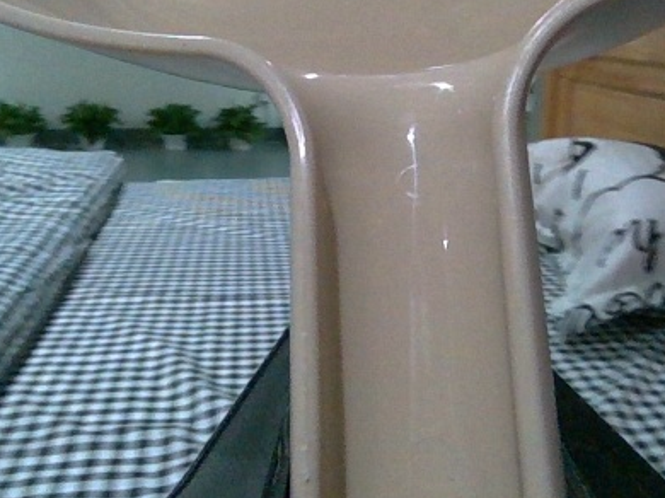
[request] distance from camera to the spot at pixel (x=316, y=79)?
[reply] 3.7 inches
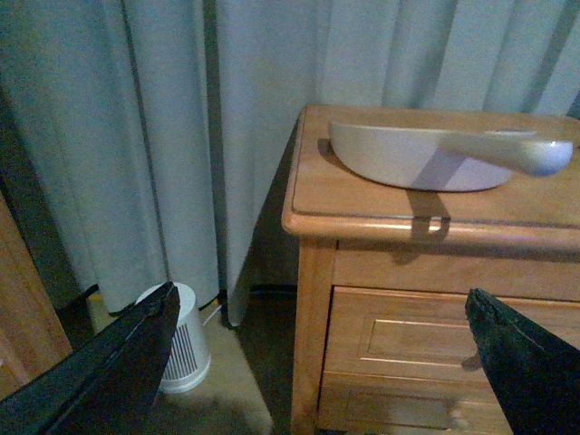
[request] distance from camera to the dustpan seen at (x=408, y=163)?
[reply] 13.3 inches
